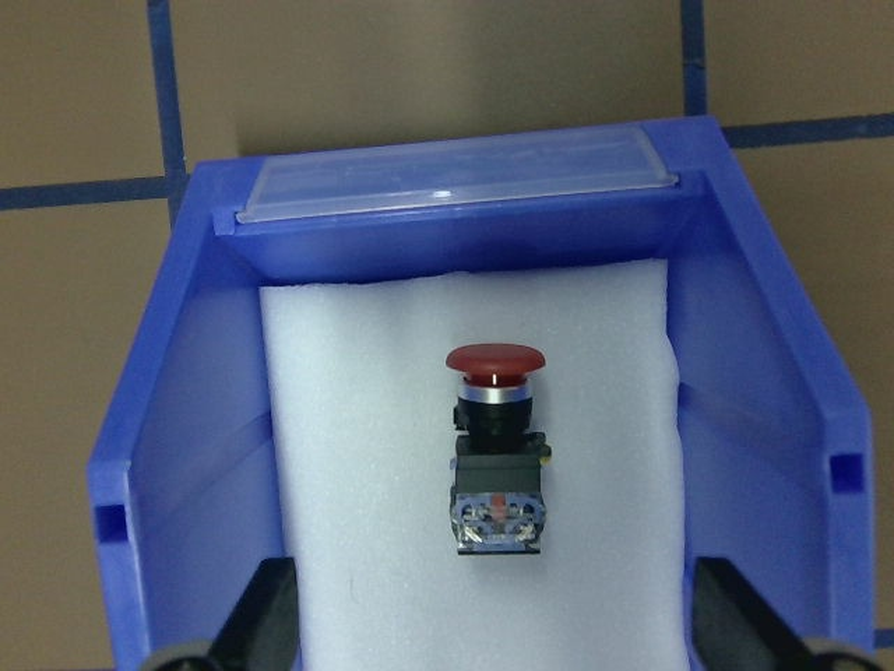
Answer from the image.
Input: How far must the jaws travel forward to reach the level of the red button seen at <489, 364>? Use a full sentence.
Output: Counting only the direction the gripper points, the red button seen at <489, 364> is ahead of the jaw tips by 8.2 centimeters.
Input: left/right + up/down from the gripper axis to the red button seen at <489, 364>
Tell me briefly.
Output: The gripper should go 0.1 centimeters right and 3.9 centimeters up.
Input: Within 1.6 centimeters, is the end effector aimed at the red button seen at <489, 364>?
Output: No
